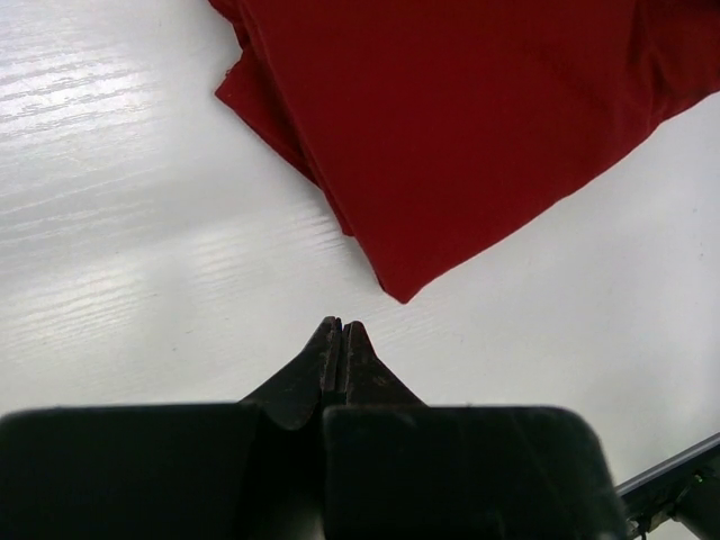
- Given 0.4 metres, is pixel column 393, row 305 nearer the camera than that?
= Yep.
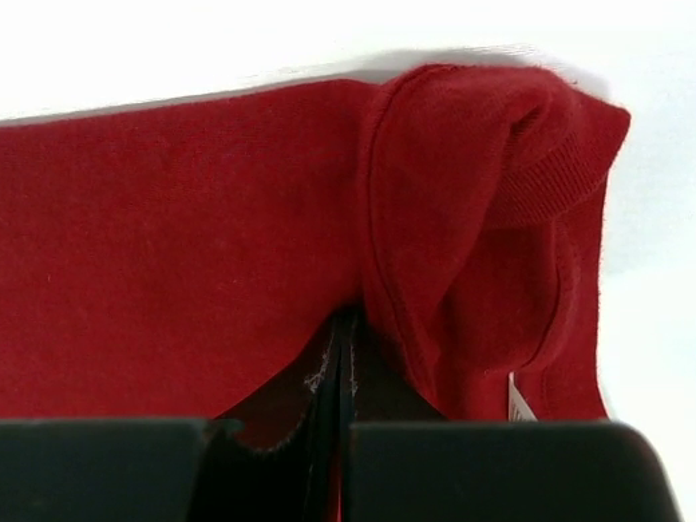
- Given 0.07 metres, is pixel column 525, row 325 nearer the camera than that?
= Nope.
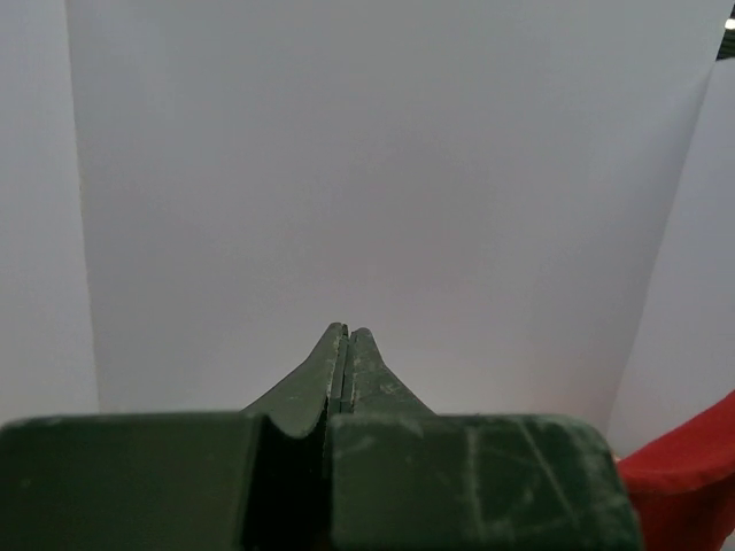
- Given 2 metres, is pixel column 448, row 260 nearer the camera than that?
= Yep.
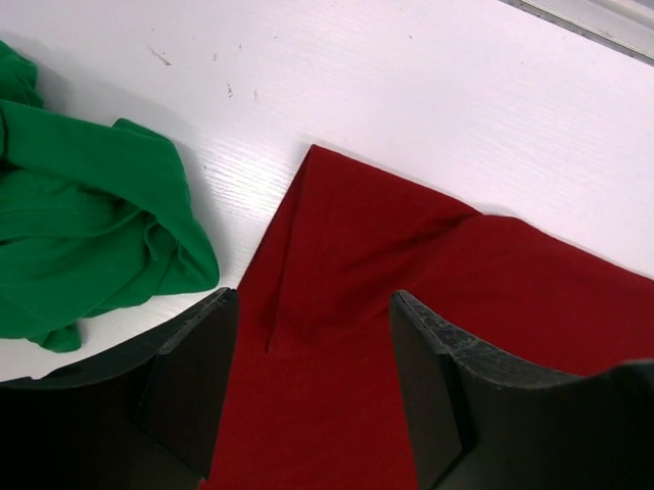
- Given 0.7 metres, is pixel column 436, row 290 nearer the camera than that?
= Yep.
